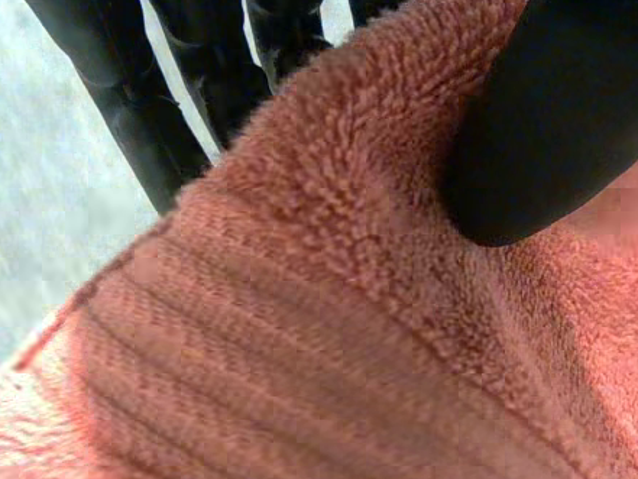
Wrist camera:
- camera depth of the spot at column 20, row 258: 65.6 cm
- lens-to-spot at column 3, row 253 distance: 65.0 cm
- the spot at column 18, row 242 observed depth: 65.4 cm
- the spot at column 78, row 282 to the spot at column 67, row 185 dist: 11.1 cm
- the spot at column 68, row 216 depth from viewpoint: 67.0 cm
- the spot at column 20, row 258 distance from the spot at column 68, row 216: 6.8 cm
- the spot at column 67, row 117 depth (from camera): 66.5 cm
